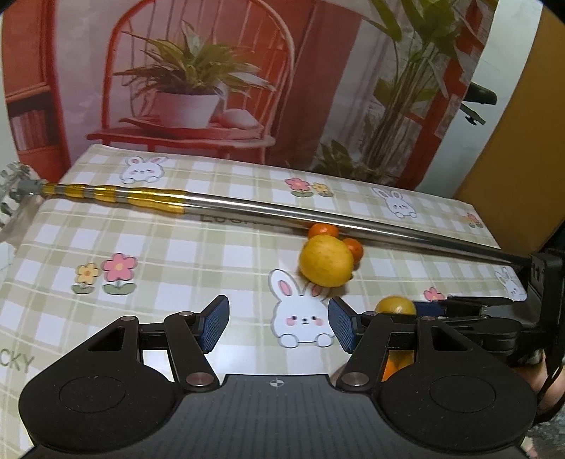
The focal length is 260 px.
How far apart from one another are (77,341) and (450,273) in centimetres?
51.7

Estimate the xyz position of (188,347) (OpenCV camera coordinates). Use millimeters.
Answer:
(-28, 34, 74)

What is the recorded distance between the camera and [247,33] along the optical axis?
1.327 feet

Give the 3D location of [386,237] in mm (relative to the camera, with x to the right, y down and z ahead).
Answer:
(160, -2, 365)

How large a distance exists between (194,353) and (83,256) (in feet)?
0.882

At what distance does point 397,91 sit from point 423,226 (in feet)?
1.172

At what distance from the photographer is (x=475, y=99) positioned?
65.4cm

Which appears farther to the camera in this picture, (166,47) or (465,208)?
(465,208)

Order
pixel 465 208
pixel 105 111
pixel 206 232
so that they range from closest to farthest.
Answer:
pixel 206 232 → pixel 105 111 → pixel 465 208

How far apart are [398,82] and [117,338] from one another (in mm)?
703

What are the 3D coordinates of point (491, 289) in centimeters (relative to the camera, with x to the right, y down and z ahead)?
(40.2, 9.5, 36.8)

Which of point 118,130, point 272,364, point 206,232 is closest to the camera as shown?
point 272,364

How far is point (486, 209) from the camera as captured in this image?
55.2 centimetres

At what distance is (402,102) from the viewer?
0.557 m

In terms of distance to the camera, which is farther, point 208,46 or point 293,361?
point 208,46

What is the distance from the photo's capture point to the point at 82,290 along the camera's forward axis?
0.728 feet

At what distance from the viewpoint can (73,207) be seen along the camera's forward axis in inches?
11.38

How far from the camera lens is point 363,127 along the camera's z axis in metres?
0.612

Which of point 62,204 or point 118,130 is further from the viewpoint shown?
point 118,130

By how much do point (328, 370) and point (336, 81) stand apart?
1.860 feet

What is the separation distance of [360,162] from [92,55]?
72.6cm

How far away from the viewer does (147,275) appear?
0.259m

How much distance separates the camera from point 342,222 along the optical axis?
34.9cm
